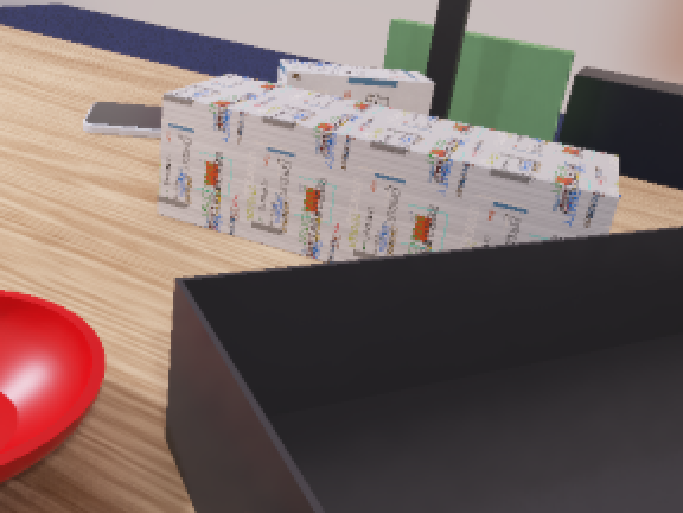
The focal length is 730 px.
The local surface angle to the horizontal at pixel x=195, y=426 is 90 degrees.
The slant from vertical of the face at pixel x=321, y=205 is 0 degrees.
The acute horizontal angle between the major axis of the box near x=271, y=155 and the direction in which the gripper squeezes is 21 degrees.
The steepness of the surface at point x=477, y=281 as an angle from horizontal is 90 degrees.
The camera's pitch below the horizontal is 25 degrees.
